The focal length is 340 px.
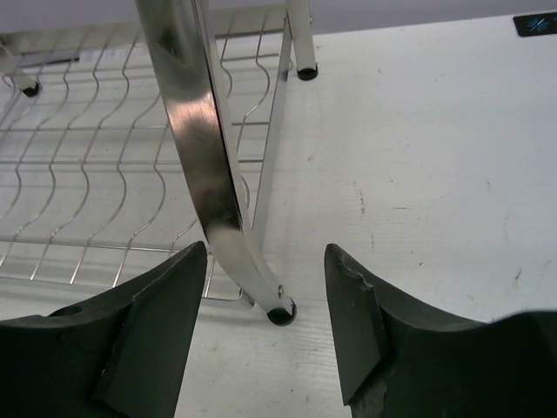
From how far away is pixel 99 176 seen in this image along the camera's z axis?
372 millimetres

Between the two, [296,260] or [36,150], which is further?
[36,150]

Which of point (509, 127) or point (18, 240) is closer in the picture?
point (509, 127)

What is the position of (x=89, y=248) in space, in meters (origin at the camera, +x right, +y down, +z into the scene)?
(-0.187, 0.034, 0.334)

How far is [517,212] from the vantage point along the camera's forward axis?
10.67 inches

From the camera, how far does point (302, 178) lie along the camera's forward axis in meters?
0.324

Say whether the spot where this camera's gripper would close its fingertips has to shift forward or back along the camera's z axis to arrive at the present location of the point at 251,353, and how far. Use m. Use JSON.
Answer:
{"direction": "forward", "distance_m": 0.113}

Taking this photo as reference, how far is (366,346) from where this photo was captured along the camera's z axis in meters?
0.083

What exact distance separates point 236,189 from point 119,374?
0.250 feet

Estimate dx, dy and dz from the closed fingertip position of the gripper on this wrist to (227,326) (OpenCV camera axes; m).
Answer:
(-0.035, 0.074, 0.125)

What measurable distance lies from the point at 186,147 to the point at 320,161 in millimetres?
223

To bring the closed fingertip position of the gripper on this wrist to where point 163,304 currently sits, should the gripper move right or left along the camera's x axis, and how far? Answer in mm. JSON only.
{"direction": "left", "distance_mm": 27}

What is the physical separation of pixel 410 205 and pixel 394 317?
0.239 m

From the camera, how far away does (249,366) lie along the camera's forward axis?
0.847ft

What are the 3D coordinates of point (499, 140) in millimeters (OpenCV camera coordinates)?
(197, -66, 302)

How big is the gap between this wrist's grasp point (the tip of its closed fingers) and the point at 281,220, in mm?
159

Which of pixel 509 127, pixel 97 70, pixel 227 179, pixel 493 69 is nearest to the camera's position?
pixel 227 179

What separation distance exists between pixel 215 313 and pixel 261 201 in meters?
0.108

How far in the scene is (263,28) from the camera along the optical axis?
0.351 meters

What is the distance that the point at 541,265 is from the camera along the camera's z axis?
0.822ft

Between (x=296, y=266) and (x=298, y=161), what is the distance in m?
0.107

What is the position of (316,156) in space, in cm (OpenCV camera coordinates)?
(3.6, -5.6, 33.2)

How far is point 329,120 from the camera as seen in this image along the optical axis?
1.142 ft

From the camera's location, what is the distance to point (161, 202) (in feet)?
1.113

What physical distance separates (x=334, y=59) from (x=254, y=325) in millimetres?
299

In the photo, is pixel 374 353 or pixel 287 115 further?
pixel 287 115

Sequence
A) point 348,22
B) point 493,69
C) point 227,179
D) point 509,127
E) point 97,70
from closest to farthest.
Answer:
point 227,179, point 509,127, point 493,69, point 348,22, point 97,70
